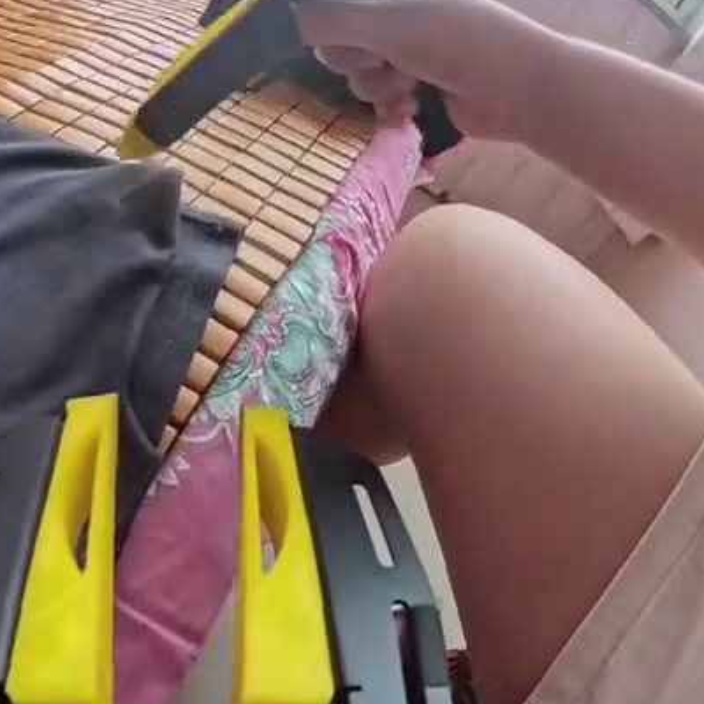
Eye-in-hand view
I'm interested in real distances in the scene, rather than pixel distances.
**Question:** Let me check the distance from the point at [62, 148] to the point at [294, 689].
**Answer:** 15.7 inches

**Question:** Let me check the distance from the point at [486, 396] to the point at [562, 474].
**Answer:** 3.1 inches

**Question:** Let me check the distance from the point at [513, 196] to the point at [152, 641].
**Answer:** 75.4 inches

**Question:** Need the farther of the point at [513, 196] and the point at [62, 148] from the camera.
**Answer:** The point at [513, 196]

